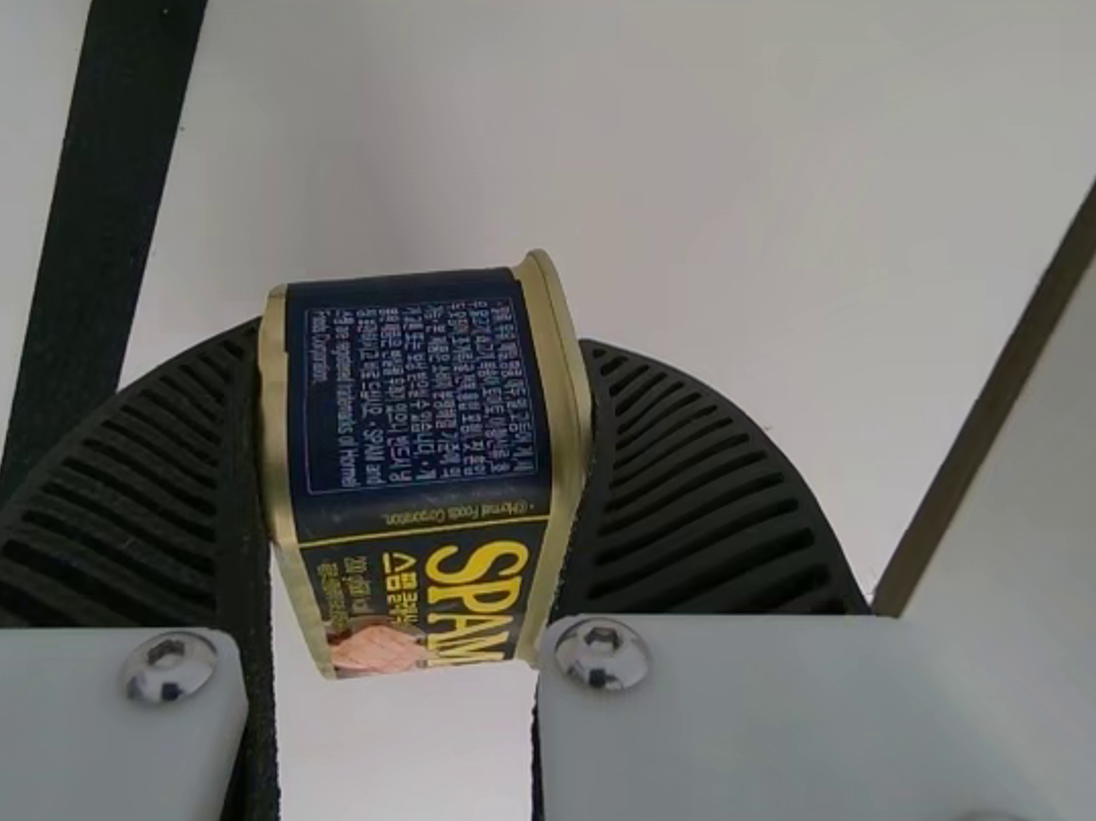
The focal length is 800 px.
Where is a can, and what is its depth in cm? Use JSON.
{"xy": [428, 406], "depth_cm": 11.0}
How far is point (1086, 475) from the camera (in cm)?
33.5
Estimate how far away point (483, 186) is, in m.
0.220
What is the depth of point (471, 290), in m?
0.122
